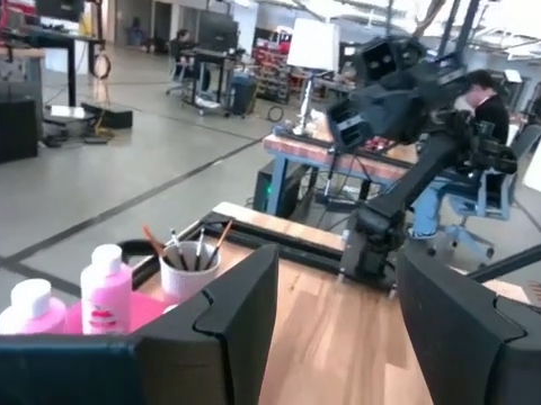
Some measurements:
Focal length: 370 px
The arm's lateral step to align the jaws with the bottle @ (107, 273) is 22 cm to the left.
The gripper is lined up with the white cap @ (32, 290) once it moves 25 cm to the left and 12 cm down.
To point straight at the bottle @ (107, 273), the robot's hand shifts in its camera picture down.
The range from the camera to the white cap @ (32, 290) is 31 cm.
